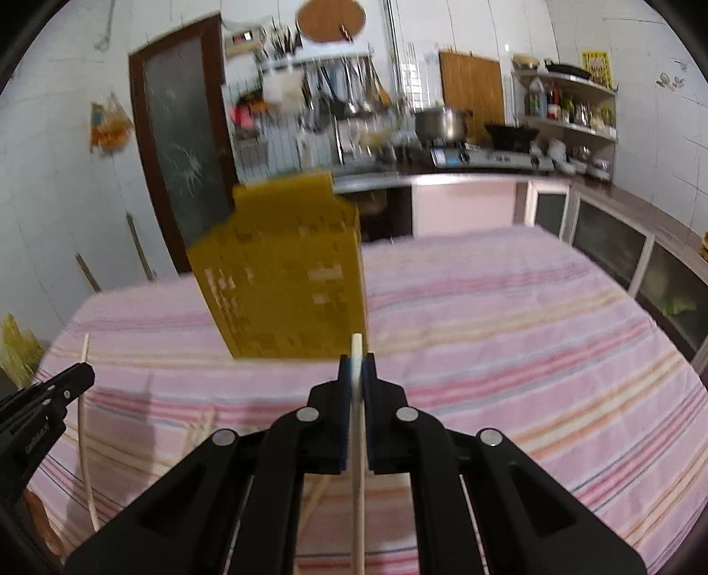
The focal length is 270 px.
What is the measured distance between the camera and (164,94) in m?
0.990

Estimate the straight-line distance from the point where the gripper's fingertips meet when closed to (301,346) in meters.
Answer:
0.144

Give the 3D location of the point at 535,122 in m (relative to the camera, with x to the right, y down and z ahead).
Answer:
(1.201, -1.113, 1.254)

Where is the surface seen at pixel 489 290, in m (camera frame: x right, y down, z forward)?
(0.173, 0.001, 0.321)

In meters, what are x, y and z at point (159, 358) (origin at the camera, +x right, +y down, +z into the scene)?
(-0.251, 0.088, 0.278)

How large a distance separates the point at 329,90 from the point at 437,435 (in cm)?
149.0

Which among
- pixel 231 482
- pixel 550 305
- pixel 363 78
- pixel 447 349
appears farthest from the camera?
pixel 363 78

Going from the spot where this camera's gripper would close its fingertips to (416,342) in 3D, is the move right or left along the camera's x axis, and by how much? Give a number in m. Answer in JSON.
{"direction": "right", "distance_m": 0.062}

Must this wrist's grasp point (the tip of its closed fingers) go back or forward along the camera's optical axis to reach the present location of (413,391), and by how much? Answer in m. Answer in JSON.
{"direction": "forward", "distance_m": 0.094}

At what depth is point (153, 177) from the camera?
1260 millimetres

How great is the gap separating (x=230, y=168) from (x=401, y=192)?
3.300 ft

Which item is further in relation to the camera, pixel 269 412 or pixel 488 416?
pixel 269 412

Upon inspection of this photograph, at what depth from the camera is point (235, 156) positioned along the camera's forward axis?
4.238 feet

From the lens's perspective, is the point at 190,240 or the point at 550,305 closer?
the point at 550,305

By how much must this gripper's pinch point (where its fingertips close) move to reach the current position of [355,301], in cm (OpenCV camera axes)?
(0.0, -2.7, 10.2)

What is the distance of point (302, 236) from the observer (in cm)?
20.3

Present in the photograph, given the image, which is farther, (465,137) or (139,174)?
(139,174)

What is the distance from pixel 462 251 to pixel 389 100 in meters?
1.205

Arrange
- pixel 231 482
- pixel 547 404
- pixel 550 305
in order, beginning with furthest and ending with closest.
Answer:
1. pixel 550 305
2. pixel 547 404
3. pixel 231 482

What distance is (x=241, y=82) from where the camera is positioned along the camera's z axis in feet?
3.454

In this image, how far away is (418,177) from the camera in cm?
93.4

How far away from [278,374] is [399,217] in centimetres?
98.6

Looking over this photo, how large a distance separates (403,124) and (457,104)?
374 mm

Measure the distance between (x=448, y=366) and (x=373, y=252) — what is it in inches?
9.29

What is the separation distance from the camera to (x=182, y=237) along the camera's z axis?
5.004 ft

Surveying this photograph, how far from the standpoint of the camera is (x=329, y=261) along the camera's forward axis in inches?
8.36

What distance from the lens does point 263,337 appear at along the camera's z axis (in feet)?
0.848
